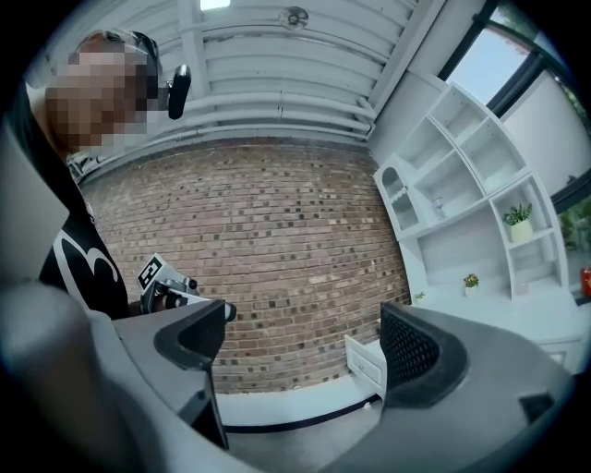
The spot at column 199, row 167 and the spot at column 330, row 295 differ in depth, and the closer of them is the spot at column 330, row 295.
Judging by eye, the spot at column 333, row 173 is 1.267 m from the camera.
The distance between the lens and the spot at column 395, row 155 is 0.889 m.
The spot at column 275, row 151 appears at a camera distance of 1.245 m.
